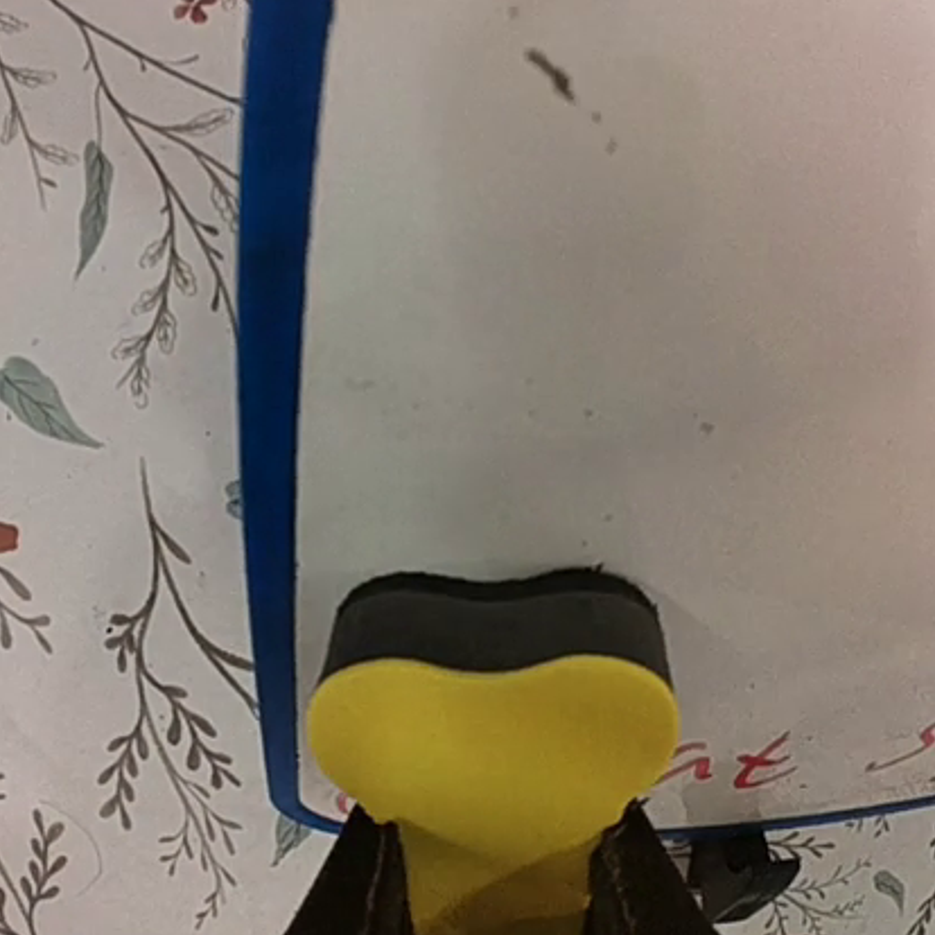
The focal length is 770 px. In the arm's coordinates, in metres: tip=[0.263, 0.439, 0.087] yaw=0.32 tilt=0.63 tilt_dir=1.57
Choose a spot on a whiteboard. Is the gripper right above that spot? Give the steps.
Whiteboard: at (757, 238)
Going straight down, the gripper lands at: (497, 804)
Error right in the picture: about 0.012 m
Error up in the picture: about 0.060 m
Picture right, in the arm's axes = (cos(yaw), sin(yaw)) = (cos(0.32), sin(0.32)) = (0.949, 0.315)
Picture up, in the arm's axes = (-sin(yaw), cos(yaw)) = (-0.315, 0.949)
Move = error right * picture right + error up * picture up = 0.012 * (0.949, 0.315) + 0.060 * (-0.315, 0.949) = (-0.008, 0.061) m
Goal = tip + move = (0.263, 0.439) + (-0.008, 0.061) = (0.255, 0.500) m
Length of the move = sqrt((-0.008)^2 + 0.061^2) = 0.062 m
Lined up (within 0.02 m)? 0.062 >= 0.02, so no
